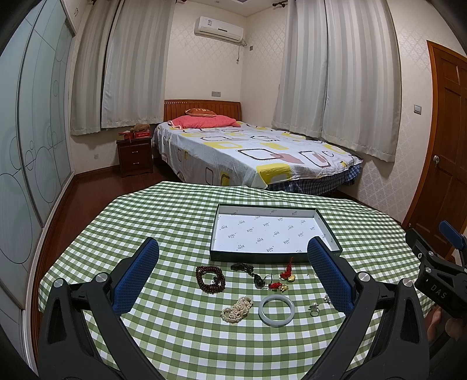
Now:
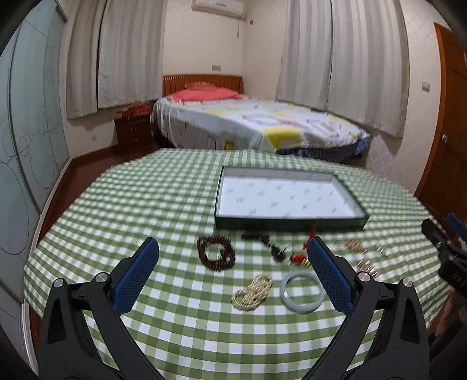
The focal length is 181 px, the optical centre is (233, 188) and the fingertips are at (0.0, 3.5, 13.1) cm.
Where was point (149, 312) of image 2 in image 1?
[159, 322]
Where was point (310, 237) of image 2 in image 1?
[287, 268]
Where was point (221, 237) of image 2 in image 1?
[214, 267]
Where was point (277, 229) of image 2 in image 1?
[260, 261]
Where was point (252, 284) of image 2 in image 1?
[237, 304]
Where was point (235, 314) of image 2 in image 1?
[224, 324]
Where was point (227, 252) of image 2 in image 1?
[219, 278]
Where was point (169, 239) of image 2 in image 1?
[173, 267]
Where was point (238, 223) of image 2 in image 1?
[229, 256]
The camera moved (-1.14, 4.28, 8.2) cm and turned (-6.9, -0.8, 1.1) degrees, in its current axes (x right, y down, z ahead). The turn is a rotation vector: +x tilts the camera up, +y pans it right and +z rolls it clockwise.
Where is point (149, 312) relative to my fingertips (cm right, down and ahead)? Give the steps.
In image 1: (159, 322)
Lens distortion: too large to triangulate
Depth by eye ≈ 18.0 cm
Right of the camera ≈ -11.3 cm
Down from the camera ≈ 16.6 cm
From the fingertips = (right, down, depth) - fingertips = (-11.3, 16.6, 18.0) - (0.0, 3.5, 13.1) = (-11.3, 13.1, 4.9) cm
Is that point where the fingertips would close? no
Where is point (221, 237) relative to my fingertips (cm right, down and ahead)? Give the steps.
In image 1: (214, 267)
Lens distortion: small
With the camera's turn undone = (214, 267) rotated by (6.9, 0.8, -1.1) degrees = (219, 242)
Disparity in y = 242 - 237 = 5 px, too small to triangulate
Depth by eye ≈ 30.1 cm
Right of the camera ≈ -2.1 cm
Down from the camera ≈ 8.3 cm
From the fingertips = (right, down, depth) - fingertips = (-2.1, 8.3, 30.1) - (0.0, 3.5, 13.1) = (-2.1, 4.8, 17.0) cm
Is that point where the fingertips would close? no
